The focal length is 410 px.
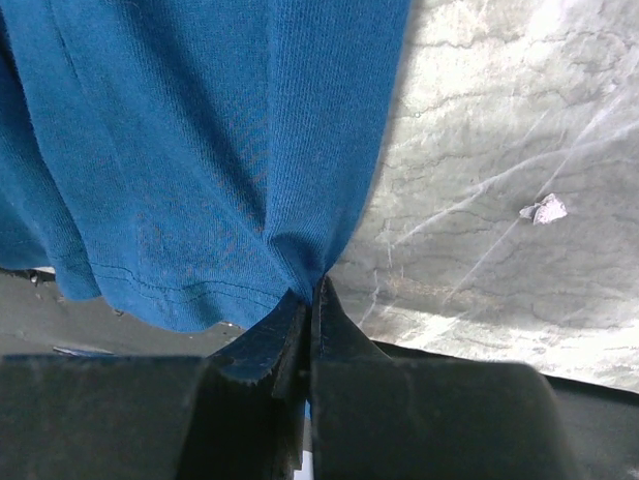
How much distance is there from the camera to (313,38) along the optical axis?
3.41 inches

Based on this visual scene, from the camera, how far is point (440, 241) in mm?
120

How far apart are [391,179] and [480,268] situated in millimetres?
40

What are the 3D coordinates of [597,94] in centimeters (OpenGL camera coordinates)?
(5.8, 3.0, -8.2)

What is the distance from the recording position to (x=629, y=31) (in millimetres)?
74

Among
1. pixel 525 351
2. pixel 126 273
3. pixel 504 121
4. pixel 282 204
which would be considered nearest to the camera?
pixel 504 121

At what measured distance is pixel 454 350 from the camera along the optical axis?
15.1 cm

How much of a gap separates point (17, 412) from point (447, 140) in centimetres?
9.4

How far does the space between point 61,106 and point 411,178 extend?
0.106 metres

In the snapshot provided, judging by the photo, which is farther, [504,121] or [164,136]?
[164,136]

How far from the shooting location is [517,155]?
0.314 feet

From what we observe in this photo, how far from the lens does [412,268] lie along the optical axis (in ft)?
0.427

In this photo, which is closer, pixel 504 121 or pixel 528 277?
pixel 504 121

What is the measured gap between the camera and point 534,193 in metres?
0.101

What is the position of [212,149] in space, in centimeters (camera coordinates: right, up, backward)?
(-3.0, 2.5, -11.4)

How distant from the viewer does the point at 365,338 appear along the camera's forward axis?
0.294 ft

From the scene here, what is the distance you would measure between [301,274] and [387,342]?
2.13 inches

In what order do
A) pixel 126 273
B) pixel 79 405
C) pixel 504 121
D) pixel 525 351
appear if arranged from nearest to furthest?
pixel 79 405, pixel 504 121, pixel 525 351, pixel 126 273

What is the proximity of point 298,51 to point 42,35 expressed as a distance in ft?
0.244

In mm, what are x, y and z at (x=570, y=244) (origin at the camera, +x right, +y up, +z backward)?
(68, -1, -107)

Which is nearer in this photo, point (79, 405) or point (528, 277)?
point (79, 405)

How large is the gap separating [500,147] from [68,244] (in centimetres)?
15.7

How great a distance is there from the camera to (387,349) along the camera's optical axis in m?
0.163
